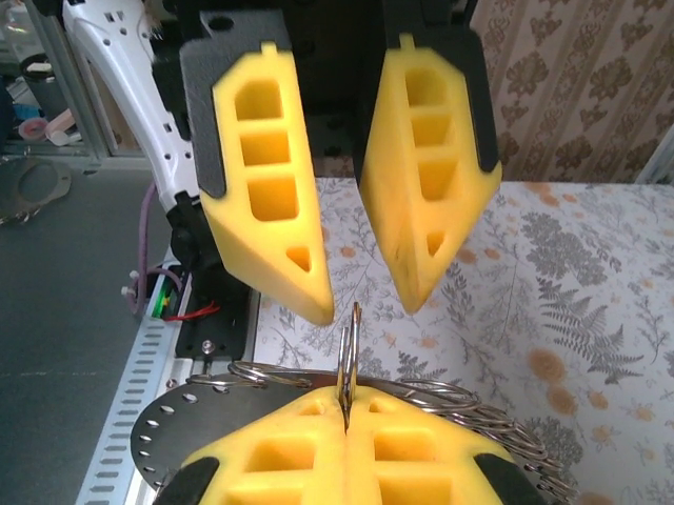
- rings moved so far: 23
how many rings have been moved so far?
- 23 rings
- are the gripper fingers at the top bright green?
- no, they're yellow
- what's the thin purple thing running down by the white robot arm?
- a cable
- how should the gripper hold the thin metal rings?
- pinch them gently between the fingertips so they don't slip or bend.
- Tell me how far into the scene the spot at (118, 411) sits, measured from the camera. [centimeters]
- The depth is 39.0 cm.
